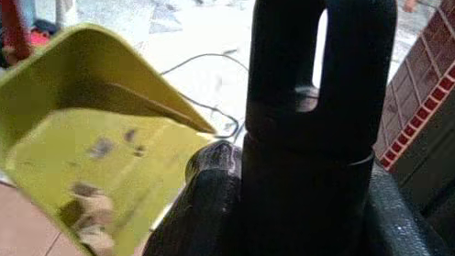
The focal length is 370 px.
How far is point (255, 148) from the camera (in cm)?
6.0
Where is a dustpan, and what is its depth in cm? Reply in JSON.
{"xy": [83, 114], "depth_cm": 55.9}
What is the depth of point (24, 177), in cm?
48.6
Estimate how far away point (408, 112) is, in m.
0.622
